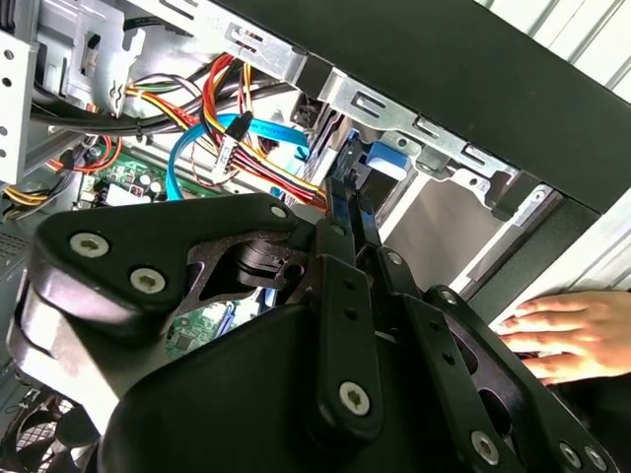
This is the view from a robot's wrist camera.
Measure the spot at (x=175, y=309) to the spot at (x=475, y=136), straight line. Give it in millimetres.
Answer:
119 millimetres
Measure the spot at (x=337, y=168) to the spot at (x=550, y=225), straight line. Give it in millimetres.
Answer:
91 millimetres
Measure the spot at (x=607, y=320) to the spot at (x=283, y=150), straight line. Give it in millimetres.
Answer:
359 millimetres
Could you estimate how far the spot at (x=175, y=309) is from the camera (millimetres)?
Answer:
70 millimetres
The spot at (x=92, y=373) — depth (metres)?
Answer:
0.065 metres
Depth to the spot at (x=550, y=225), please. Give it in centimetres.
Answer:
15.8 centimetres
